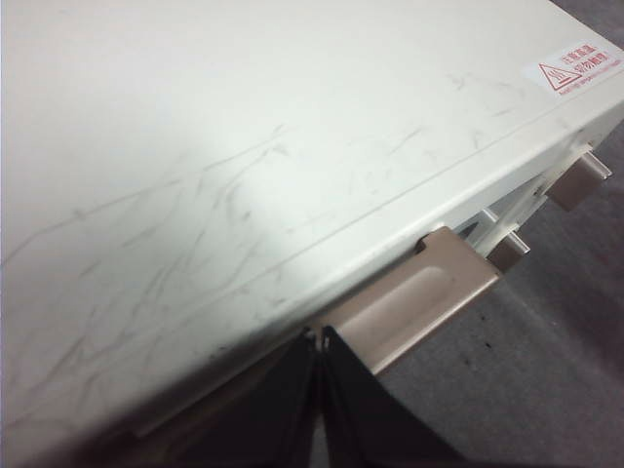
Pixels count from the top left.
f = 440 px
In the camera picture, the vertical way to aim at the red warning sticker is up.
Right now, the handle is 0.035 meters from the gripper tips.
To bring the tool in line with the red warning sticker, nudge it right.
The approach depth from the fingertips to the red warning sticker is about 0.104 meters.
